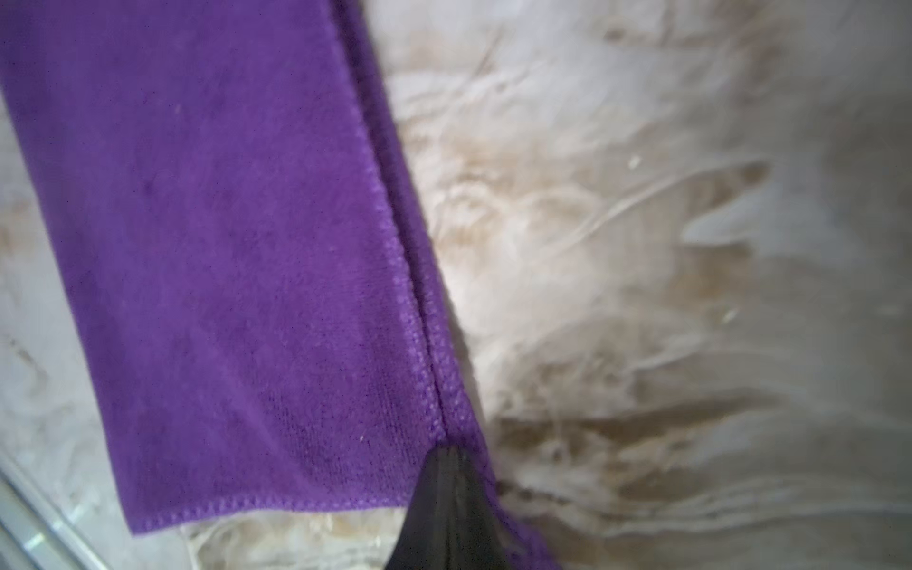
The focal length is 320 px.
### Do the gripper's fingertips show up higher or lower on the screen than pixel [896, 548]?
In the image, the gripper's fingertips appear higher than pixel [896, 548].

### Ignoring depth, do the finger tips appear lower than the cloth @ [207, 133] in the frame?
Yes.

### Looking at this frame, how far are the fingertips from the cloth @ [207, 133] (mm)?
It's 121 millimetres.

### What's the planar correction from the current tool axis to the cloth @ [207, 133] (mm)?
It's 77 millimetres to the left and 82 millimetres up in the gripper's frame.

